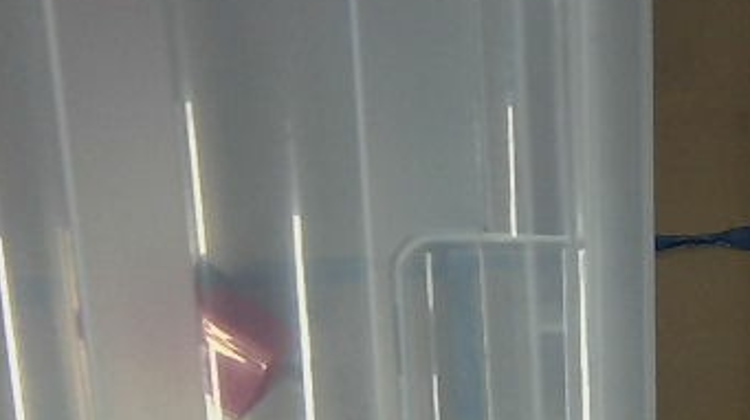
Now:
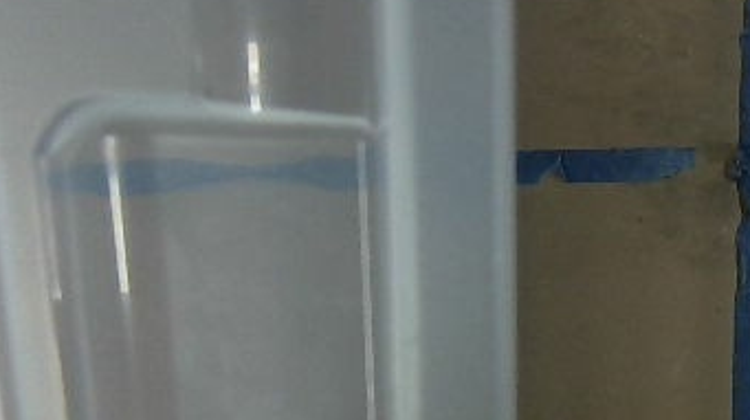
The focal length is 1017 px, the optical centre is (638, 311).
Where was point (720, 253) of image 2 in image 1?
out of view
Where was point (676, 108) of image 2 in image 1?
out of view
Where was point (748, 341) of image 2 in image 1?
out of view
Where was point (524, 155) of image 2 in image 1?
out of view
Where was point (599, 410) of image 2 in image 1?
out of view
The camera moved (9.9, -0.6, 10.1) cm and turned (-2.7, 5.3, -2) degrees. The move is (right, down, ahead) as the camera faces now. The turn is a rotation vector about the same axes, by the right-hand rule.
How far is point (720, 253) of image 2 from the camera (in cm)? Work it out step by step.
Match in image 1: out of view, so can't triangulate
Depth ≈ 31.7 cm
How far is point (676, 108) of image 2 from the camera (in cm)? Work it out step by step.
Match in image 1: out of view, so can't triangulate
Depth ≈ 30.4 cm
